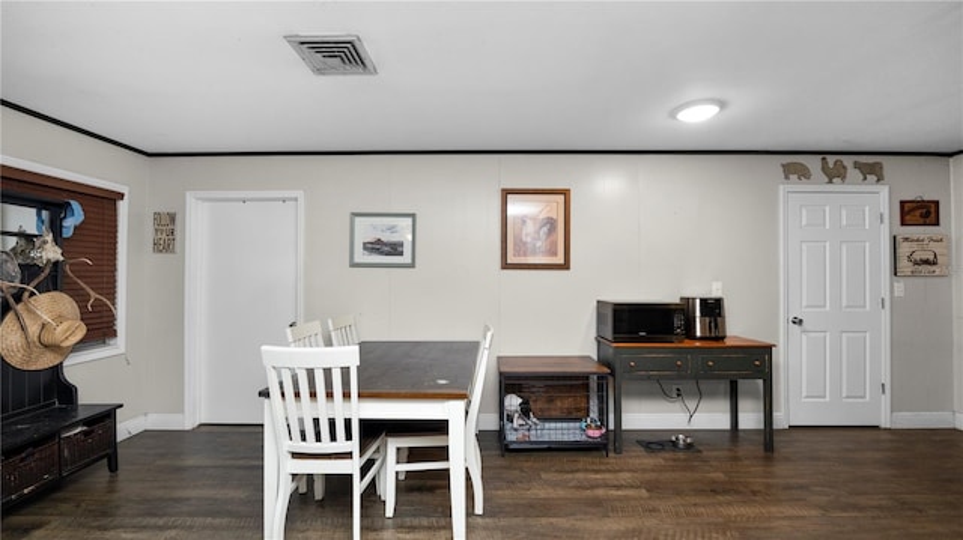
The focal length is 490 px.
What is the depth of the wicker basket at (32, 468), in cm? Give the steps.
Opposite edges: (0, 479), (58, 456)
Actual span ~ 30.9 cm
Span in the image = sqrt((58 - 0)**2 + (479 - 456)**2) = 62 px
Depth = focal length * actual span / span in the image = 490 * 30.9 / 62 = 244.2 cm
